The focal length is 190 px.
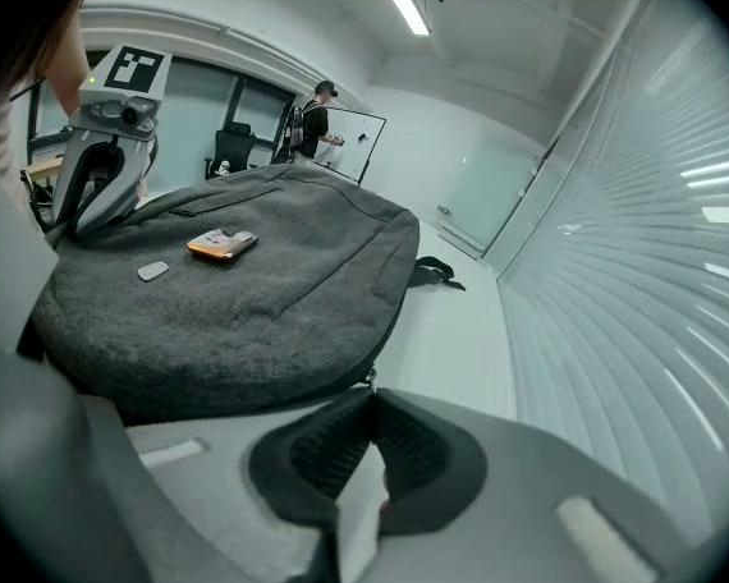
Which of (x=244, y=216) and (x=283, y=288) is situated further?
(x=244, y=216)

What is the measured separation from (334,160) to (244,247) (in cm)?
311.9

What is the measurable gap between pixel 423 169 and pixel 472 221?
109.7cm

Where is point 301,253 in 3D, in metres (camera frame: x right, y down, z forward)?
(-0.067, -0.040, 0.199)

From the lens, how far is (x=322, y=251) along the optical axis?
21.6cm

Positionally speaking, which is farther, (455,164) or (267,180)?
(455,164)

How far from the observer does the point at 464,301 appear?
384 mm

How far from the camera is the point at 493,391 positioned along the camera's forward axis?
195 mm

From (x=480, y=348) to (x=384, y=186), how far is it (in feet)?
10.936

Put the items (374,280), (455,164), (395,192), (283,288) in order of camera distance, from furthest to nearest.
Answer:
(395,192) > (455,164) > (374,280) > (283,288)

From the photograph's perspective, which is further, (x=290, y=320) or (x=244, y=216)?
(x=244, y=216)

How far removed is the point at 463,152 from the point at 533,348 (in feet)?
10.088

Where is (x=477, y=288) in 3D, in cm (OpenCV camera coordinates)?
(32.3, -0.9, 50.1)

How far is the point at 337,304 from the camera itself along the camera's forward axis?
137 millimetres

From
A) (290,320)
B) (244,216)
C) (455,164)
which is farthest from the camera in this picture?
(455,164)

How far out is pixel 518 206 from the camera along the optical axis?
202.9 cm

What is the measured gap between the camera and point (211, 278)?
123 mm

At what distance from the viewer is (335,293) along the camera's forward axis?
0.493 feet

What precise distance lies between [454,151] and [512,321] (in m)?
2.979

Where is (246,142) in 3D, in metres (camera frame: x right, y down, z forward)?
(-1.621, -2.009, 2.013)

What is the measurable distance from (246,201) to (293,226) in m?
0.099

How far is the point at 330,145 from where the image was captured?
8.320 feet

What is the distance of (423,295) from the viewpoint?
326mm
